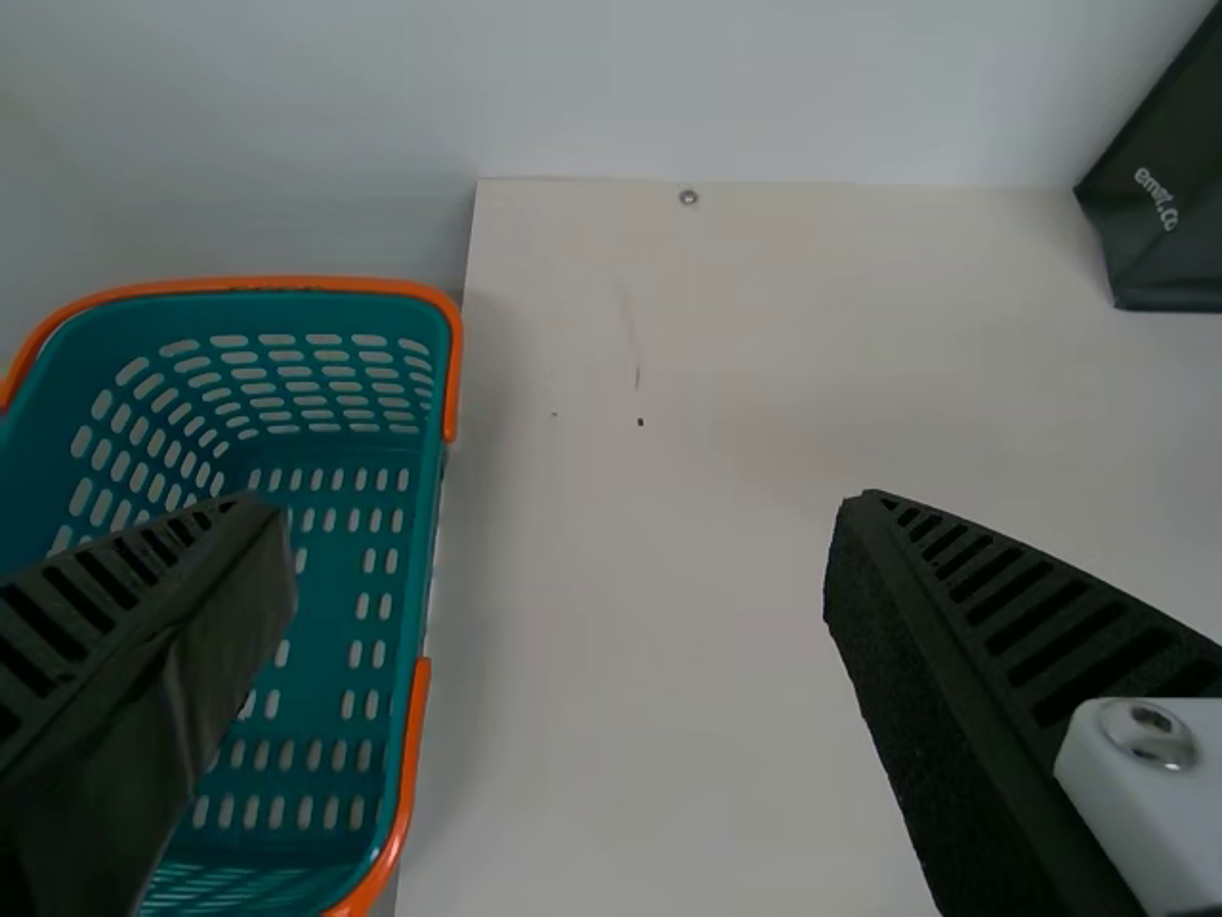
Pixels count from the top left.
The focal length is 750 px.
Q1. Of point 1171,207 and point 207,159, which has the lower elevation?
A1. point 207,159

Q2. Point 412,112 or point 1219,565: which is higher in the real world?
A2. point 412,112

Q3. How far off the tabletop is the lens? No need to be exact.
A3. 441 mm

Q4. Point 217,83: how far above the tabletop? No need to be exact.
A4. 84 mm

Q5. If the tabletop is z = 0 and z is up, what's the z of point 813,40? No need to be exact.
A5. 121 mm

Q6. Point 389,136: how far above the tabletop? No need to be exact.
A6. 40 mm

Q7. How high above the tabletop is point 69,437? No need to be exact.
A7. 24 mm

